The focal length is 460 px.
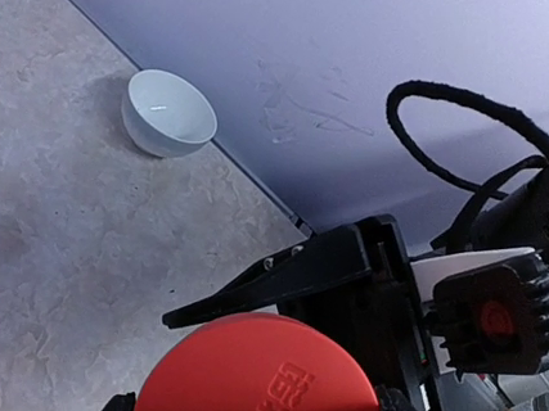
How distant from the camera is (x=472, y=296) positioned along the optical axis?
0.431 feet

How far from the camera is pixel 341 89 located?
24.29 inches

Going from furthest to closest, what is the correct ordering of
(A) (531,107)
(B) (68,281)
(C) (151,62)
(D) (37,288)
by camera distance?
(C) (151,62)
(A) (531,107)
(B) (68,281)
(D) (37,288)

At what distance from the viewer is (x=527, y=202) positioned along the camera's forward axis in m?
0.22

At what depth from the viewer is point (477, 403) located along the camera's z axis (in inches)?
27.08

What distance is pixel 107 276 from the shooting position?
409 millimetres

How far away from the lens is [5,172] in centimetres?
39.1

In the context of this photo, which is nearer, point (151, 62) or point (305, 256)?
point (305, 256)

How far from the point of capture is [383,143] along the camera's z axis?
0.63m

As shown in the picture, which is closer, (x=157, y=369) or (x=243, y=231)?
(x=157, y=369)

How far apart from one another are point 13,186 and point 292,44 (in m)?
0.41

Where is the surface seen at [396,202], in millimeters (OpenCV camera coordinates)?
(184, -4, 669)

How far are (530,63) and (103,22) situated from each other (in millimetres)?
664

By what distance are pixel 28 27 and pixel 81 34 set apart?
0.273 ft

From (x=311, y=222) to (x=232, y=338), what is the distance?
2.152ft

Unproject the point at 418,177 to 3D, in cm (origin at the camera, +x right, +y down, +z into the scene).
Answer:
(20.9, -3.9, 63.7)

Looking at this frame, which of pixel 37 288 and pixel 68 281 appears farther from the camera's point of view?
pixel 68 281

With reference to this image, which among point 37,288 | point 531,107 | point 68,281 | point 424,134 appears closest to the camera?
point 37,288

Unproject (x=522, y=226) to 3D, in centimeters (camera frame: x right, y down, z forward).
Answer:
(13.0, 1.2, 21.4)

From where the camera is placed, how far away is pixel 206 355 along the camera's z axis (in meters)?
0.08

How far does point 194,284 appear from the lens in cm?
47.3

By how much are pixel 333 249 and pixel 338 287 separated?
2.0cm

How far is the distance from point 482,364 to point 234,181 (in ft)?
1.66
